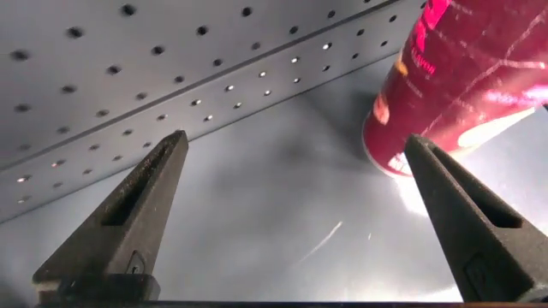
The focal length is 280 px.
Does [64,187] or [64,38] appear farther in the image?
[64,187]

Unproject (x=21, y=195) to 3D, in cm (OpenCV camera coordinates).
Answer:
(-16.4, 2.5, 18.4)

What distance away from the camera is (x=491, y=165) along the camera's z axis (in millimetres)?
186

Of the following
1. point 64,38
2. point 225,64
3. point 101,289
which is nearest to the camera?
point 101,289

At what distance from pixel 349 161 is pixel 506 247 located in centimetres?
12.5

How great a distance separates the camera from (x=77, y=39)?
0.375 ft

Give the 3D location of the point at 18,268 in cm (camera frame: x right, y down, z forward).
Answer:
(-17.2, 7.4, 19.2)

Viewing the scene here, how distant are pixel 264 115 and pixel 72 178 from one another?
0.453ft

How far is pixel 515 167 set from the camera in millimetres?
184

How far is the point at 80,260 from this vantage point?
0.067m

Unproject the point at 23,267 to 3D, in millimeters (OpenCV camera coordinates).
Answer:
(-169, 74, 191)

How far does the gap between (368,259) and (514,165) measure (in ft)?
0.371

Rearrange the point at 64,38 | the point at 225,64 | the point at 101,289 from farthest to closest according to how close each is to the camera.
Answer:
the point at 225,64 → the point at 64,38 → the point at 101,289

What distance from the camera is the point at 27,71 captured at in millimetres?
117

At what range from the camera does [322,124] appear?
0.680 ft

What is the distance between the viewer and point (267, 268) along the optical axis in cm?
17.6

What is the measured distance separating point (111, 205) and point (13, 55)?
0.261 ft

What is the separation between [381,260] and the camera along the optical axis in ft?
0.564

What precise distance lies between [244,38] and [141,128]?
8.5 centimetres

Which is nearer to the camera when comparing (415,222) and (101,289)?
(101,289)

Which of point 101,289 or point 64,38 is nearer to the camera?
point 101,289

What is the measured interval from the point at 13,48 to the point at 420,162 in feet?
0.527

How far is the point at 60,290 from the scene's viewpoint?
0.199 feet
